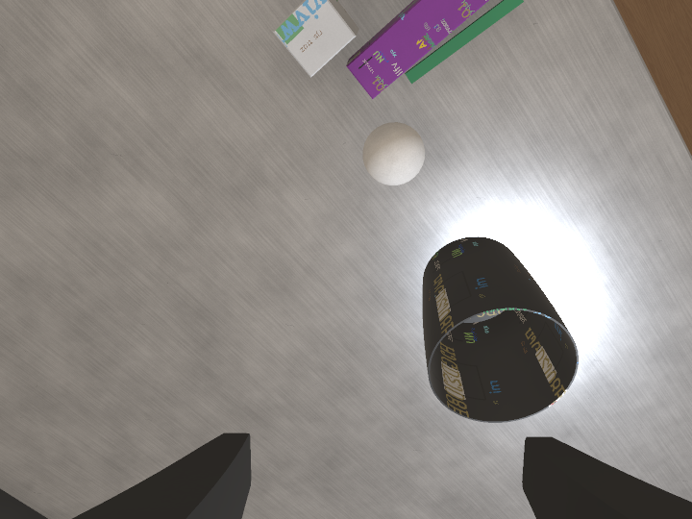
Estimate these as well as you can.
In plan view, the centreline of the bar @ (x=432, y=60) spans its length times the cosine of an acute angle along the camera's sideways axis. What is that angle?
37°
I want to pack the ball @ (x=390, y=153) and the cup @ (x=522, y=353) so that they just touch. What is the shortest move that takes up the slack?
6.9 centimetres
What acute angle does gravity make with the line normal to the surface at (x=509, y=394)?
89°
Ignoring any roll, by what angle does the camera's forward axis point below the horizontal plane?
62°
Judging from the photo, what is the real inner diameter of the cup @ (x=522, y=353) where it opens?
9.2 centimetres
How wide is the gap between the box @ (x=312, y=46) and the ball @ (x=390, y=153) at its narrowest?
5.5 centimetres
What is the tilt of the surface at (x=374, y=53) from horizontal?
0°
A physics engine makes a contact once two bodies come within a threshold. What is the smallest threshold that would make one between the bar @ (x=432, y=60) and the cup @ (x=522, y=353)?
12.6 centimetres
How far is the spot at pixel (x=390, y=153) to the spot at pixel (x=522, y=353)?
18.4 centimetres
